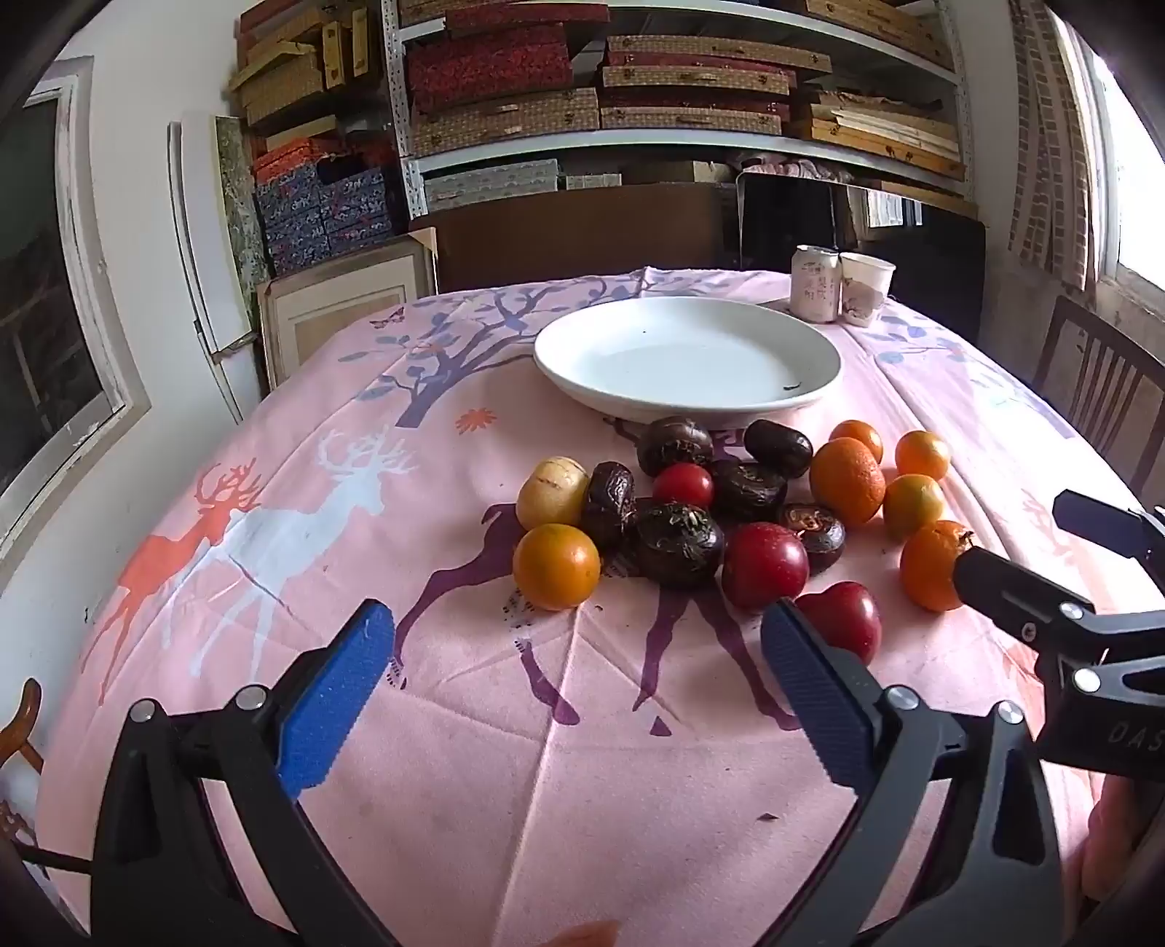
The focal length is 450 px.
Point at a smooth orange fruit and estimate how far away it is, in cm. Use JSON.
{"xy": [555, 560], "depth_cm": 18.2}
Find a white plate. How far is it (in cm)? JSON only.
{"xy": [721, 363], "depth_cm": 37.0}
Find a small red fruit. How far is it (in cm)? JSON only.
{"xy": [766, 564], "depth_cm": 16.4}
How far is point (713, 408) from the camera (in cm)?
24.8
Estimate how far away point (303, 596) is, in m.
0.21
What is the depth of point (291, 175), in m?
1.01
